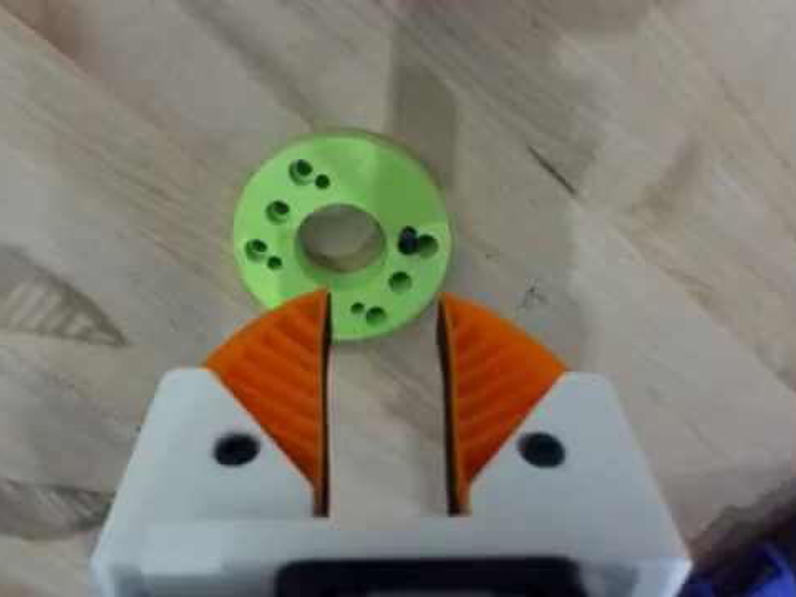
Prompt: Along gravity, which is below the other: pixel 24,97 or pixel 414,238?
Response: pixel 24,97

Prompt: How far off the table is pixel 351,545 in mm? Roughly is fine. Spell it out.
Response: one hundred eighty-eight millimetres

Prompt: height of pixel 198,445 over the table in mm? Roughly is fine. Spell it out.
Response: one hundred seventy millimetres

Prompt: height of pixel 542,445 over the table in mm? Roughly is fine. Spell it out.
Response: one hundred sixty-seven millimetres

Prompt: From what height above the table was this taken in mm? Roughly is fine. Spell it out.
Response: two hundred forty-six millimetres

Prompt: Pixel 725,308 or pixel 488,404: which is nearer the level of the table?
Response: pixel 725,308

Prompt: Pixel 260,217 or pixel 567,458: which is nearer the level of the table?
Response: pixel 260,217

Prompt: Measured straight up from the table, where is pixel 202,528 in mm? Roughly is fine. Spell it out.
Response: one hundred eighty-five millimetres

